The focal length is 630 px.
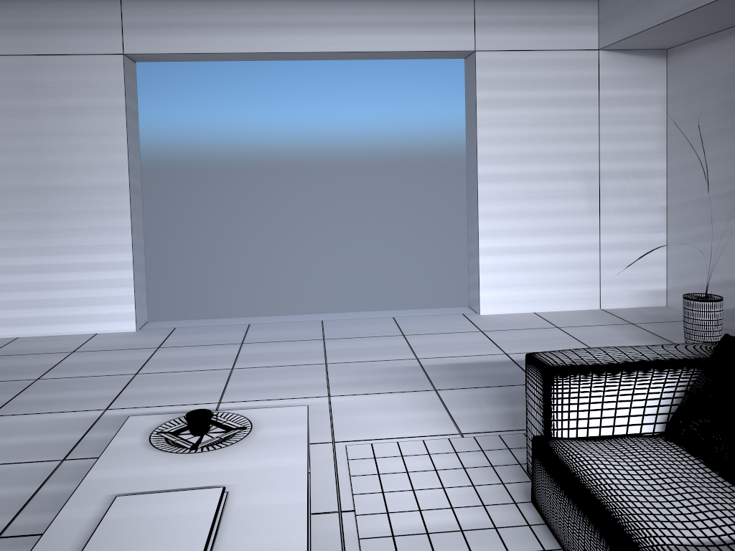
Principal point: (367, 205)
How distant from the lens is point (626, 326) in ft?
16.0

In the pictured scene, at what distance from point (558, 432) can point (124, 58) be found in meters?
4.30

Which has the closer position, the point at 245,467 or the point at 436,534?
the point at 245,467

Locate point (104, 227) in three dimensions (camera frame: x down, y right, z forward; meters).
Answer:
(0.17, -2.10, 5.05)

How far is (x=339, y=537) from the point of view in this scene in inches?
85.7

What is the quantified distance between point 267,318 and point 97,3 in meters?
2.89

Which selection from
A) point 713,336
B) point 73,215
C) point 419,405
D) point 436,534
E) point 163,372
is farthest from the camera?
point 73,215

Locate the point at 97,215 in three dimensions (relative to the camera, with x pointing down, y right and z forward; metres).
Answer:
(0.08, -2.15, 5.04)

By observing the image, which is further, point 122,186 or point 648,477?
point 122,186

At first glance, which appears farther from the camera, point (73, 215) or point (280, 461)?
point (73, 215)

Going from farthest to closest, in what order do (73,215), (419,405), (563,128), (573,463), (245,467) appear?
1. (563,128)
2. (73,215)
3. (419,405)
4. (573,463)
5. (245,467)

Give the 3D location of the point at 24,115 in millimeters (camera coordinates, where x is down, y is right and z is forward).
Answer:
(-699, -2683, 4953)

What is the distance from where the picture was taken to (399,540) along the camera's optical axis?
84.3 inches

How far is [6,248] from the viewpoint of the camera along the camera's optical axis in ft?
16.4

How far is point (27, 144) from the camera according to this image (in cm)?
496

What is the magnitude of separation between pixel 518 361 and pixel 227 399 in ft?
6.05

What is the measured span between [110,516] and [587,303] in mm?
4643

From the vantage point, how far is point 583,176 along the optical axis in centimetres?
540

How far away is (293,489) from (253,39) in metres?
4.02

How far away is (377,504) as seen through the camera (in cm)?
238

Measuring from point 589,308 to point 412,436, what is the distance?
303 centimetres

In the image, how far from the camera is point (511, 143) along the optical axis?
17.5ft

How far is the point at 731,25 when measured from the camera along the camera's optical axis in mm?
4522
